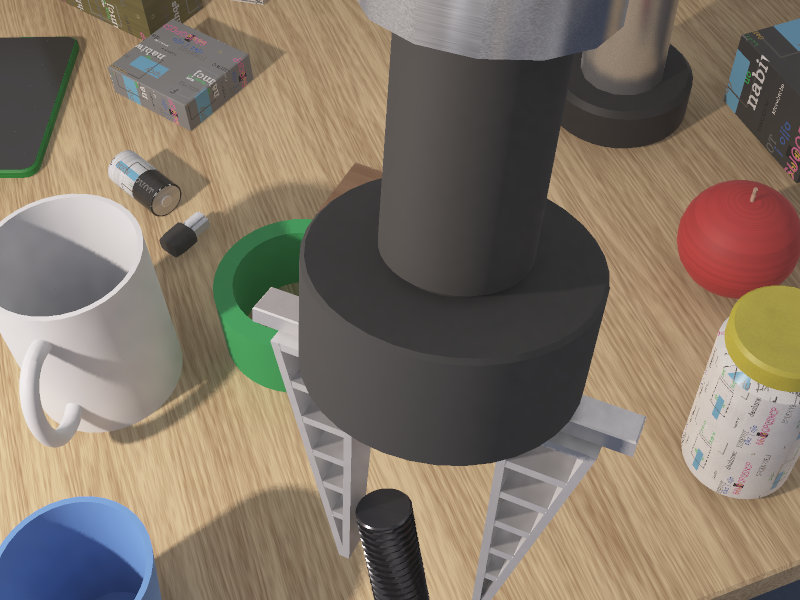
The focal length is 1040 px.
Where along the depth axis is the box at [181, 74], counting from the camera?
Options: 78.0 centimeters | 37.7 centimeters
78.0 centimeters

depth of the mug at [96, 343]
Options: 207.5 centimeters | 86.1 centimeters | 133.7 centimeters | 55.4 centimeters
55.4 centimeters

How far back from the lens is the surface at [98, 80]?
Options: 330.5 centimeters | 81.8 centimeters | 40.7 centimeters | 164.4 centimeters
81.8 centimeters

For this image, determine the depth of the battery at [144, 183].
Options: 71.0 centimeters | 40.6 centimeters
71.0 centimeters

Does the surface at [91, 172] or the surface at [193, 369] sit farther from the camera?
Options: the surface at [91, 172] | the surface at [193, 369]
the surface at [91, 172]

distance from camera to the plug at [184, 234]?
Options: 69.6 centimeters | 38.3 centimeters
69.6 centimeters

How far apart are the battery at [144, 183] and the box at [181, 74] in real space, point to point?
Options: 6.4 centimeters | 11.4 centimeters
11.4 centimeters

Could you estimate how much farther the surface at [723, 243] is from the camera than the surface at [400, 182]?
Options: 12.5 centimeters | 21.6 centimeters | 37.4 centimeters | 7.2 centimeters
37.4 centimeters

